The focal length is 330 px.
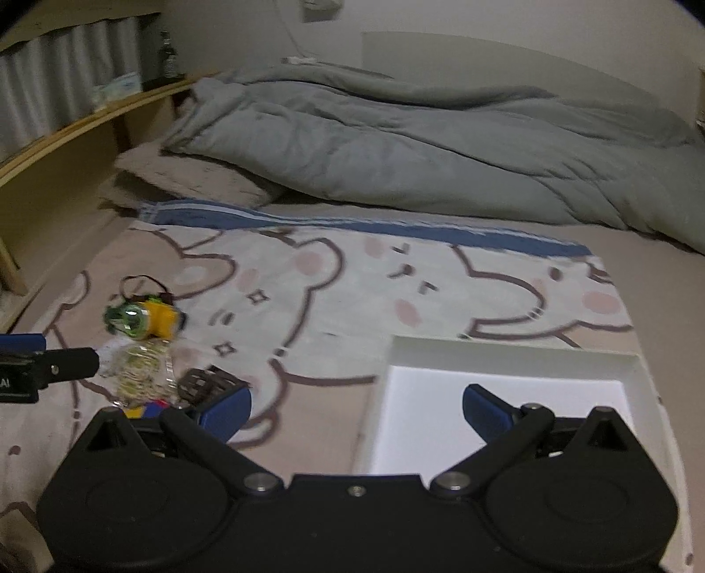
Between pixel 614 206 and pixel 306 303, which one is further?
pixel 614 206

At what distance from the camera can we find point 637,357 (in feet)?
0.929

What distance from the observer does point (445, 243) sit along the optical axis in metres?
0.501

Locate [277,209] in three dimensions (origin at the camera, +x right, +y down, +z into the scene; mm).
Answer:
(-187, -219, 708)

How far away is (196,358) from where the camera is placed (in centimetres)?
38.7

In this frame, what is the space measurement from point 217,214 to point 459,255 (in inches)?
18.76

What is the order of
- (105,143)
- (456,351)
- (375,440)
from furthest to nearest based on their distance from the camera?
1. (105,143)
2. (456,351)
3. (375,440)

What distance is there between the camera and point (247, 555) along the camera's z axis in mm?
36

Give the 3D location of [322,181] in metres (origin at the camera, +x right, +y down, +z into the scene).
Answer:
(-0.080, -0.265, 0.661)

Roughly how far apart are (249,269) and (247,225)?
0.152 metres

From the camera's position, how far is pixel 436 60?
2.770 ft

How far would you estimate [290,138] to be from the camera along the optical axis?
640 mm

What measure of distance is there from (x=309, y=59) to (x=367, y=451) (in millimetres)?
1084

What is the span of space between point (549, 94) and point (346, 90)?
2.091 ft

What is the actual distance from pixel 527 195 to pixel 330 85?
601mm

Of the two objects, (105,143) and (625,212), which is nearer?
(625,212)

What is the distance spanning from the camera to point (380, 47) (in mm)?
857

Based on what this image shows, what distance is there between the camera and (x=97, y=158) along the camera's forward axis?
758 mm

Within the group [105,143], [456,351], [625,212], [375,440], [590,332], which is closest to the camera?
[375,440]

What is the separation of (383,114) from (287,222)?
368 millimetres

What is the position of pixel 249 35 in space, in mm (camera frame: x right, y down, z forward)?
(-415, -1014, 859)

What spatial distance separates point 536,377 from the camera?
335mm

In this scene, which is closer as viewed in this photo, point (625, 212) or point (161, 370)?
point (161, 370)
